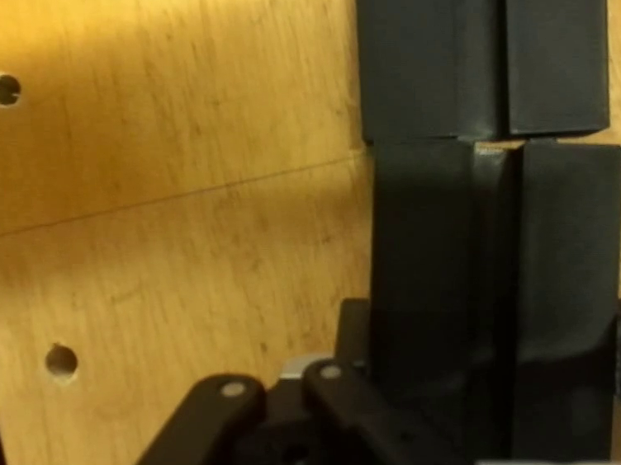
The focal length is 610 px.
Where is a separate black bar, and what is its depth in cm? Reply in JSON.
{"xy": [574, 172], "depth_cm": 14.2}
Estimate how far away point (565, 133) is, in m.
0.149
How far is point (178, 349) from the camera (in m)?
0.177
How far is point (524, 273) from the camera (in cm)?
14.2
